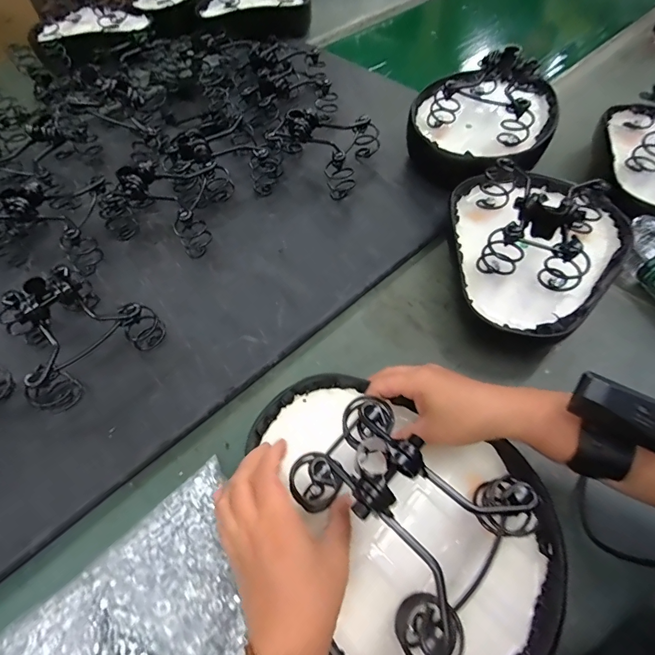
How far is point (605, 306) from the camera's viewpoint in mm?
532

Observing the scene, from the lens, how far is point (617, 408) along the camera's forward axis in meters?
0.269

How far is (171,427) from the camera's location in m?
0.438

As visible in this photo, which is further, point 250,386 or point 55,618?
point 250,386

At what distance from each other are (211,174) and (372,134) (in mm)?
277

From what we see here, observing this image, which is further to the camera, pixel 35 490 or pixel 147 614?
pixel 35 490

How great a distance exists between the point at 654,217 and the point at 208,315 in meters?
0.594

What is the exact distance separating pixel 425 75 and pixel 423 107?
113.6 centimetres

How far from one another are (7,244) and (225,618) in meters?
0.586

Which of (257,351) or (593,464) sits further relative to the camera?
(257,351)

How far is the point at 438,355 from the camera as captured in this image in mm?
499

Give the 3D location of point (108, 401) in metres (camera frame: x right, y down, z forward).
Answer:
(-0.252, 0.086, 0.456)

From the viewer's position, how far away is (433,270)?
0.578m

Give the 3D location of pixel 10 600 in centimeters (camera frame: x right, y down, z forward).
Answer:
(-28.6, 24.6, 35.7)

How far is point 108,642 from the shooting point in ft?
1.050

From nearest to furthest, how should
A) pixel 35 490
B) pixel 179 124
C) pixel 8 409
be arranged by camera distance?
pixel 35 490, pixel 8 409, pixel 179 124

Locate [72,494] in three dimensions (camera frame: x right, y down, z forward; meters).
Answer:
(-0.257, 0.169, 0.400)

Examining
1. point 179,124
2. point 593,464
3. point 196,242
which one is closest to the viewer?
point 593,464

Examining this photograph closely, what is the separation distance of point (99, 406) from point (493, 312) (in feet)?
1.534

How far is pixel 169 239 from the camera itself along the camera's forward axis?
0.596 meters

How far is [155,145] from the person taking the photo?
2.249 feet

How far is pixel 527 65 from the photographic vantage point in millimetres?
607

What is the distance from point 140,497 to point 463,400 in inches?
13.30
